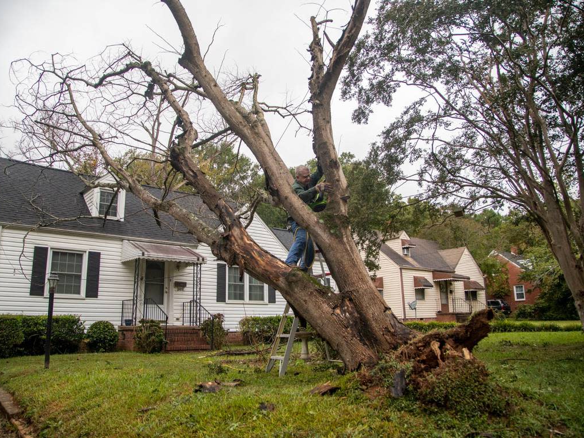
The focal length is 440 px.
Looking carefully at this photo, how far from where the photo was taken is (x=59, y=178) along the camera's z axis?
1531cm

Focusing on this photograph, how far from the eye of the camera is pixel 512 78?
8498 millimetres

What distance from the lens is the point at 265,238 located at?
17721mm

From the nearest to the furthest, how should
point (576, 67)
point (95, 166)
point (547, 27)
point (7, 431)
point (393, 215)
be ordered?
point (7, 431) → point (576, 67) → point (547, 27) → point (393, 215) → point (95, 166)

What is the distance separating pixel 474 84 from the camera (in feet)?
32.7

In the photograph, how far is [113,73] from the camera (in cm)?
812

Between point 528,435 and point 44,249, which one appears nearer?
point 528,435

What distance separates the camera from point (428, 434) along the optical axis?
3.07 metres

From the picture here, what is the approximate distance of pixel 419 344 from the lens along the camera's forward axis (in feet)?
13.6

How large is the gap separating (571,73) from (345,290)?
610 centimetres

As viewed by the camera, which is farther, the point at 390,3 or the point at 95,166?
the point at 95,166

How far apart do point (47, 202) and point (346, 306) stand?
12.4 metres

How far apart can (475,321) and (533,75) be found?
5.91 m

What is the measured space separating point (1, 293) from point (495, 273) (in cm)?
3531

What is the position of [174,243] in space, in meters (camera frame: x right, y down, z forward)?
(-4.17, 0.87, 15.54)

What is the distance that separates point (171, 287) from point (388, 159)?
8663 mm

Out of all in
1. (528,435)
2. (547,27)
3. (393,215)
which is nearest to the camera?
(528,435)

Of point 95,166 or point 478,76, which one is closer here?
point 478,76

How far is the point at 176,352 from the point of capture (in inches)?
473

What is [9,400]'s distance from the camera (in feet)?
19.9

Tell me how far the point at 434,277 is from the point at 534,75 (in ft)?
77.8

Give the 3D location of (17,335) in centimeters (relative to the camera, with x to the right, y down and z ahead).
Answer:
(-687, 292, 1087)

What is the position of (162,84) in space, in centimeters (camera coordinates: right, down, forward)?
(-215, -224, 726)
